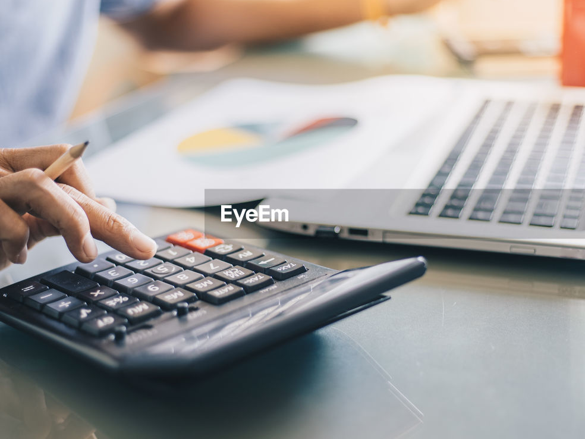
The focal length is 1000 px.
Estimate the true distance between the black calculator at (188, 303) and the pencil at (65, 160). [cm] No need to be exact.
9
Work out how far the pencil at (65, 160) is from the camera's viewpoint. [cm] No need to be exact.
47
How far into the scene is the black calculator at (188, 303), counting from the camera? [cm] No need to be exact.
45
